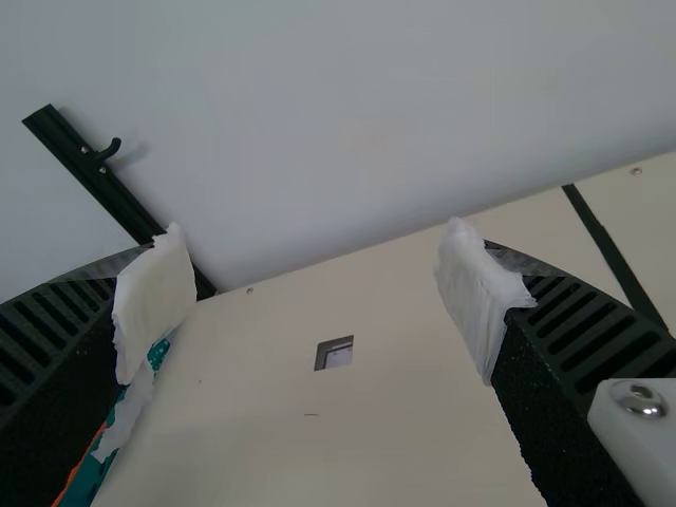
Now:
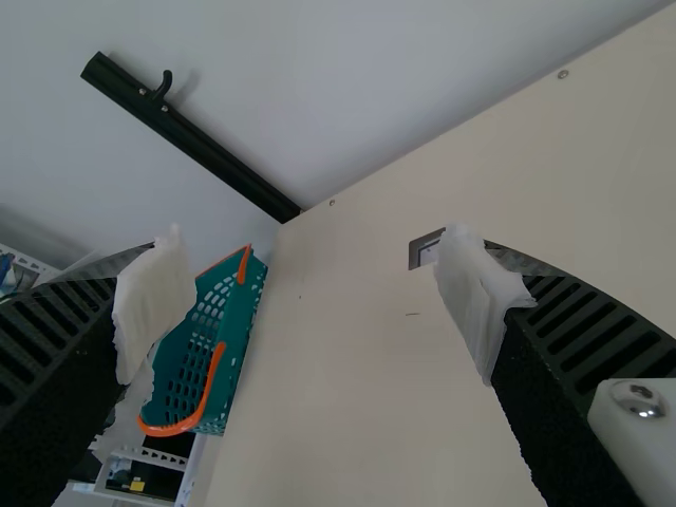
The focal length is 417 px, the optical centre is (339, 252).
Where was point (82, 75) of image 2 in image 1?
[25, 121]
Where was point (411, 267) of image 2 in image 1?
[316, 368]
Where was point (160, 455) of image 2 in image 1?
out of view
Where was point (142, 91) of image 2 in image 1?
[84, 149]
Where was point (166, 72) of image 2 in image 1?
[115, 139]
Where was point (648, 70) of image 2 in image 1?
[522, 238]
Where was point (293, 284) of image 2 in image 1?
[194, 366]
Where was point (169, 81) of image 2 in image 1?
[116, 148]
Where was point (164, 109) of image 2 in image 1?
[102, 170]
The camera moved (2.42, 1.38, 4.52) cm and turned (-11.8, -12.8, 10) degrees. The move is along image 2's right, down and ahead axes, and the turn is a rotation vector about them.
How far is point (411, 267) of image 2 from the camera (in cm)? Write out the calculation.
Same point in image 1: (316, 368)
Lens distortion: small
Corrected for the turn = (316, 368) rotated by (11.8, 12.8, -10) degrees = (422, 275)
Shift in x = 422 - 411 = 11 px
Pixels from centre = 422 - 339 = 83 px
Depth = (focal length * move right - pixels from centre * move ahead) / shift = (417 * 2.42 - 83 * 4.52) / 11 = (1009.14 - 375.16) / 11 = 633.98 / 11 = 57.6 cm
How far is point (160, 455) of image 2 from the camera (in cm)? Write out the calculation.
Same point in image 1: out of view, so can't triangulate
Depth ≈ 95.9 cm
